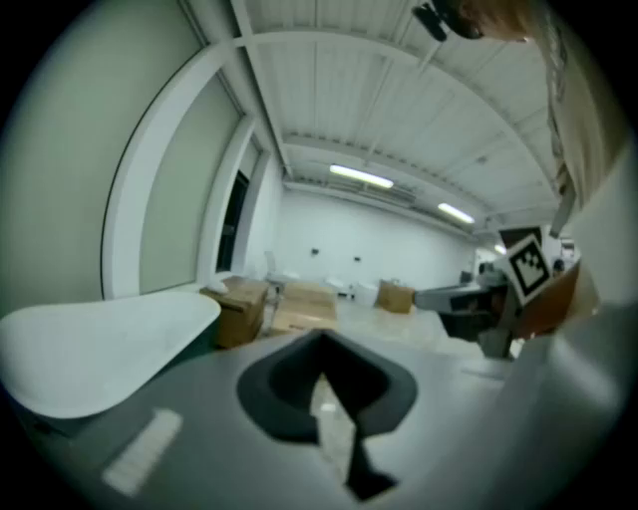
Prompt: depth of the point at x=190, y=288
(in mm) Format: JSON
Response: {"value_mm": 1217}

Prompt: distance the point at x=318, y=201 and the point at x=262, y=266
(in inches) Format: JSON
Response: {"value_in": 85.3}

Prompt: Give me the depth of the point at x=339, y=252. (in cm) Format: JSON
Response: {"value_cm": 390.3}

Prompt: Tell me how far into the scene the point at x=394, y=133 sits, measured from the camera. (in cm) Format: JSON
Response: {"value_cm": 168.2}

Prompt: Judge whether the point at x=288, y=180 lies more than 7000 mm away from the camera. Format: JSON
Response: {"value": false}

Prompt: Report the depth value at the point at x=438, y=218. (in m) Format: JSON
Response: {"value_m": 3.856}

